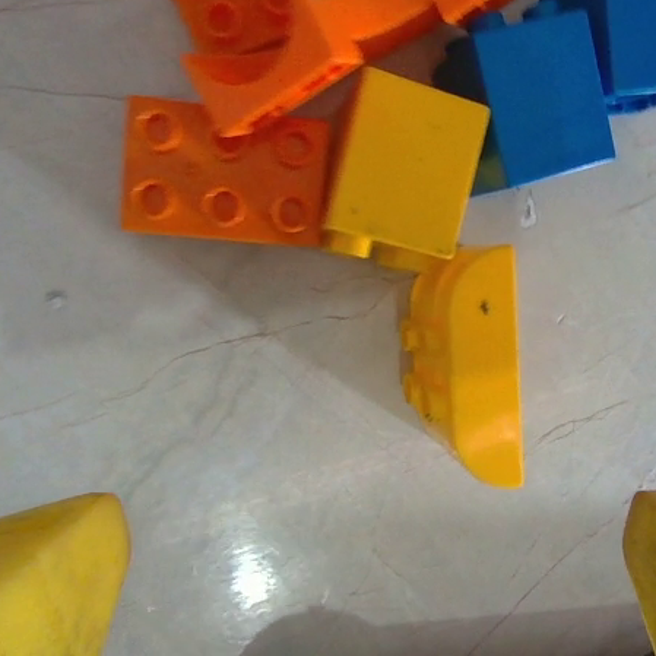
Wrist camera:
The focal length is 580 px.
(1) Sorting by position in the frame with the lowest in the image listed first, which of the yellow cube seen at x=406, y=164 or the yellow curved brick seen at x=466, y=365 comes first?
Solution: the yellow curved brick
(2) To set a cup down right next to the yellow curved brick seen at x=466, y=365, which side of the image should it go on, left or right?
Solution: right
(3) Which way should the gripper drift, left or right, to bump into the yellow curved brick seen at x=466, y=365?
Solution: right
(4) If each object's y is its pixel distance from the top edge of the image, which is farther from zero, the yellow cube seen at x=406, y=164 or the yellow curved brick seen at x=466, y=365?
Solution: the yellow curved brick
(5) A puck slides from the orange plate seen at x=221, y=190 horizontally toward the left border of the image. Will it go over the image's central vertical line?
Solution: no
